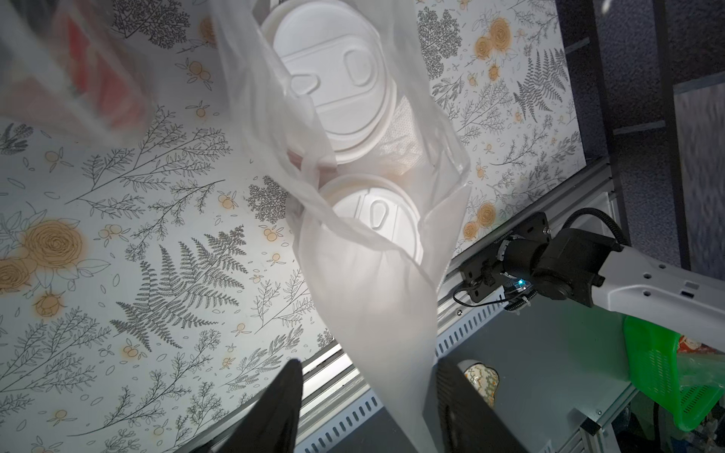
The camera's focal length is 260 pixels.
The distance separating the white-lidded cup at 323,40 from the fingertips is 155 mm.
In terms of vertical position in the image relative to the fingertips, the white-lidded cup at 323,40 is further up.
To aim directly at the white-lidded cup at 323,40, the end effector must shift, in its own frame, up.
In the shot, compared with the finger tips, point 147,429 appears lower.
